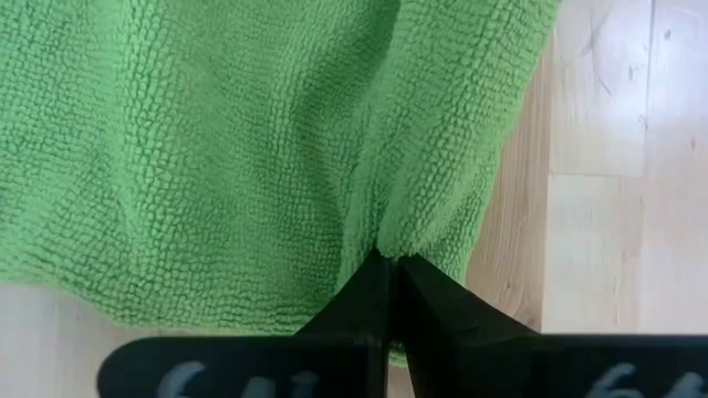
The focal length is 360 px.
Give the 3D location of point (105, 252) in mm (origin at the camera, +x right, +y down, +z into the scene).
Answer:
(-71, 14, 100)

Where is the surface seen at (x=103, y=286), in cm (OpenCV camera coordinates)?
(-7.0, 2.3, 9.8)

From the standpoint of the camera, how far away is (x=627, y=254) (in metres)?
0.127

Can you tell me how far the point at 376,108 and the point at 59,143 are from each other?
0.305 ft

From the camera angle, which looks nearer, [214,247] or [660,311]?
[214,247]

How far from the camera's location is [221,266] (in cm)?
10.5

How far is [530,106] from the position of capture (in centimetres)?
11.6

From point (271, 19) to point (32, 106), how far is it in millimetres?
73

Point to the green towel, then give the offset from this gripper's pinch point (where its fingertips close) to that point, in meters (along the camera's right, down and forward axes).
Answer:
(382,238), offset (-0.003, -0.009, -0.008)

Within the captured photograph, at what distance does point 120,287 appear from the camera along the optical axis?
0.324 feet

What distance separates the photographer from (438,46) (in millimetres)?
98

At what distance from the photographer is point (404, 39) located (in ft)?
0.331

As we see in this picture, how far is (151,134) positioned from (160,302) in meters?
0.047

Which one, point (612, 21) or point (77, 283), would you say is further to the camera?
point (612, 21)

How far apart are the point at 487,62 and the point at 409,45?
22 mm

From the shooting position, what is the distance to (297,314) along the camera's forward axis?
108mm

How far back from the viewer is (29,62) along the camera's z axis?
0.328ft

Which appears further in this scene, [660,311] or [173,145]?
[660,311]
